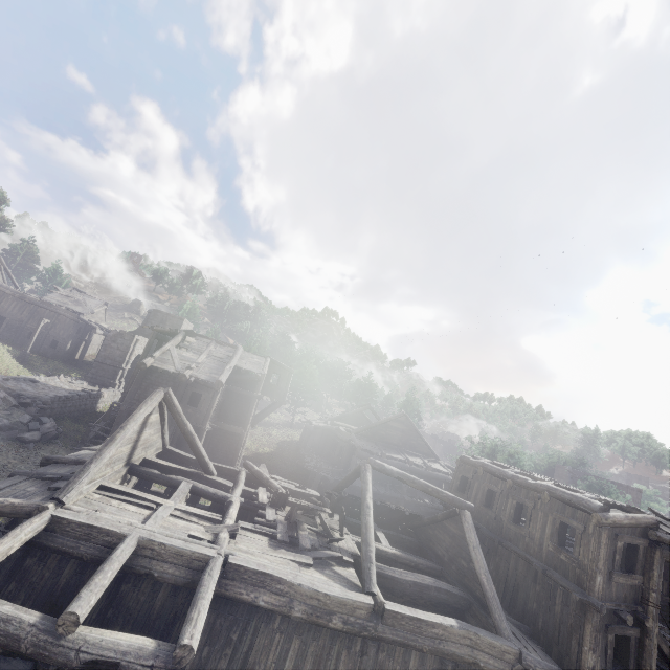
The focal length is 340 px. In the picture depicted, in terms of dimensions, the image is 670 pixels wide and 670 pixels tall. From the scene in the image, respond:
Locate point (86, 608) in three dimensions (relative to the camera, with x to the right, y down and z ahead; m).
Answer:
(-4.96, 5.46, 6.68)

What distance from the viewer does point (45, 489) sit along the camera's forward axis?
10094 mm

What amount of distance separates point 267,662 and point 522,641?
8.47 metres

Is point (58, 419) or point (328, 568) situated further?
point (58, 419)

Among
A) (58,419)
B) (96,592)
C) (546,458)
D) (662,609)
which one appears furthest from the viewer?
(546,458)

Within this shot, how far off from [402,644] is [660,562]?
964 centimetres

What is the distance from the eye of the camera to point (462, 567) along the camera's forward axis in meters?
13.3

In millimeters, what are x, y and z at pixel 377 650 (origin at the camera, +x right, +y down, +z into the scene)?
(1178, 8767, 9305)

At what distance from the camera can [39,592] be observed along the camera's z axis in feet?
26.9

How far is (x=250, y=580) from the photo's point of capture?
9031 millimetres

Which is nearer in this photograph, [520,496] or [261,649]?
[261,649]

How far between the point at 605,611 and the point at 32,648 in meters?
15.3

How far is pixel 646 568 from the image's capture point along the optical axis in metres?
11.7

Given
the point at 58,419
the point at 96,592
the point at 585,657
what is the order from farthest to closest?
the point at 58,419 > the point at 585,657 > the point at 96,592

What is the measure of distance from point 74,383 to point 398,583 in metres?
32.7

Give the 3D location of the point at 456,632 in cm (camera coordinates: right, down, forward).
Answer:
(354, 865, 973)

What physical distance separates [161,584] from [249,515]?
9447 millimetres

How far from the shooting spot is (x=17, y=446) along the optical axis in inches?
736

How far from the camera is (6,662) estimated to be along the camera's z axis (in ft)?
25.3

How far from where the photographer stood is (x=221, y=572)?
29.5ft

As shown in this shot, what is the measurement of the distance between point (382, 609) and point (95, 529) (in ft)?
26.8

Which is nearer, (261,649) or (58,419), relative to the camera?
(261,649)

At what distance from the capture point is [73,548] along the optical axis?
8414mm
